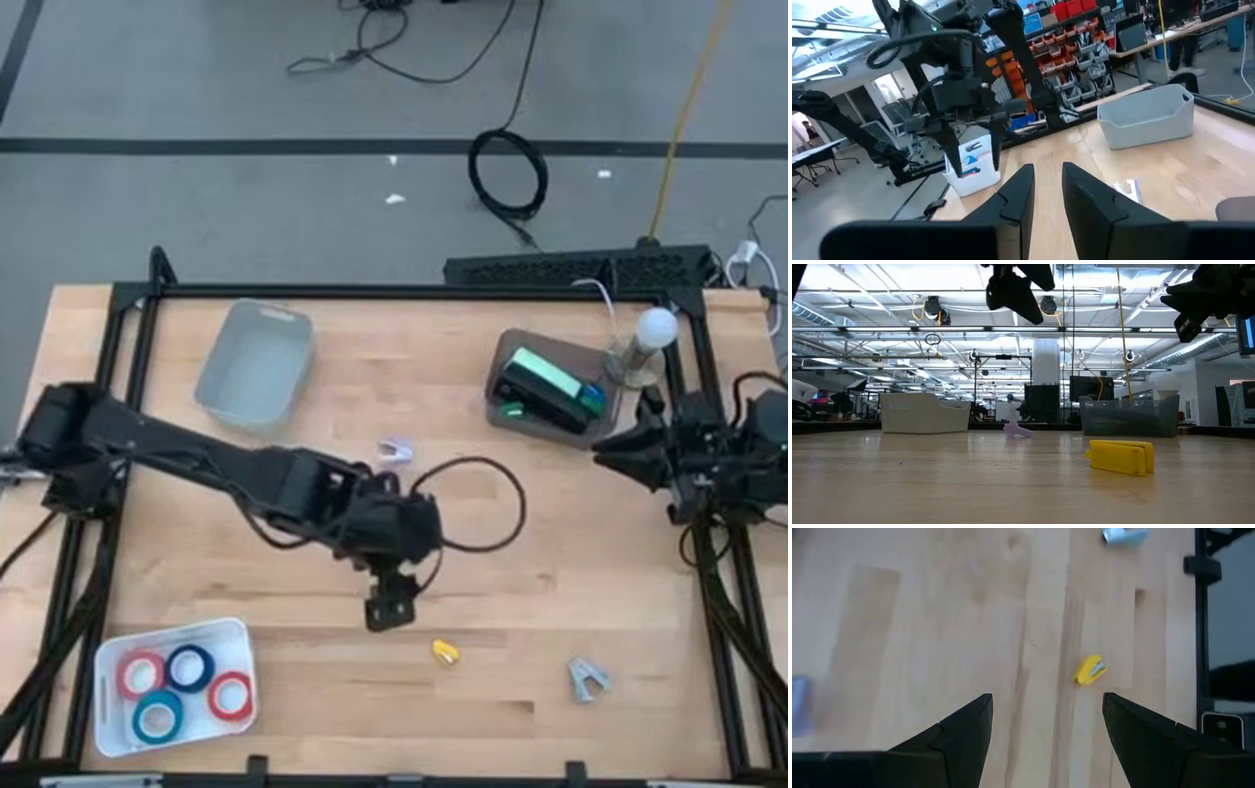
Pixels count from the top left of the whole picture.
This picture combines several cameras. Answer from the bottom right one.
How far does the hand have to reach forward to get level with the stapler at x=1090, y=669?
Depth-wise, along the approach, the stapler at x=1090, y=669 lies in front of the fingers by 143 millimeters.
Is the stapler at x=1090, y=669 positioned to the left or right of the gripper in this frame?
Aligning the TCP with the stapler at x=1090, y=669 requires a shift to the right.
